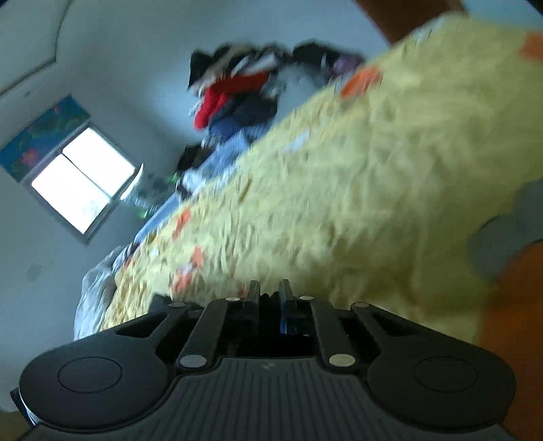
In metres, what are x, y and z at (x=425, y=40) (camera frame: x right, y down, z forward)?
(0.239, -0.288, 0.254)

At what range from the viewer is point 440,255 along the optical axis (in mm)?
108

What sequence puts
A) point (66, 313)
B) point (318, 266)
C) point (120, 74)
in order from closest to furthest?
point (318, 266) → point (66, 313) → point (120, 74)

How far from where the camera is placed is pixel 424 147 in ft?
0.531

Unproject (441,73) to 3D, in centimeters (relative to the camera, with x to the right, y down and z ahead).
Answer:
(18.1, -16.2, 18.5)

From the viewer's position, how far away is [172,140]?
9.487 ft

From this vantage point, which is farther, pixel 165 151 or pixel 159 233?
pixel 165 151

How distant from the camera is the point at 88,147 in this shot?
86.90 inches

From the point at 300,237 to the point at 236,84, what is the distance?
175.8 centimetres

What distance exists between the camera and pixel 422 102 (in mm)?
190

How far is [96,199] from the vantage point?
7.099 feet

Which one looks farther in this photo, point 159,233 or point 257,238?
point 159,233

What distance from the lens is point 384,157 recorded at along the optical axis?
19.6 cm

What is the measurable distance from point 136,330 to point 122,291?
0.809 metres

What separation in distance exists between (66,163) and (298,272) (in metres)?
2.929

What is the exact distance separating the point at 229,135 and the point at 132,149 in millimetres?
1616

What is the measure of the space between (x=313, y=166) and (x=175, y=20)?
2.575 m

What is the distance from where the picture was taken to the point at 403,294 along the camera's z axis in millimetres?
113

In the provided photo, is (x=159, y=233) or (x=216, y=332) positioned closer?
(x=216, y=332)

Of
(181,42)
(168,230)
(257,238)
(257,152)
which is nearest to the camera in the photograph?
(257,238)

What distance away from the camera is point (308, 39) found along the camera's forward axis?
67.54 inches

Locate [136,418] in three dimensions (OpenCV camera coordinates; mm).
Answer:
(-26, 37, 33)

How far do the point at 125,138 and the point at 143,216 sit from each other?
1.084m
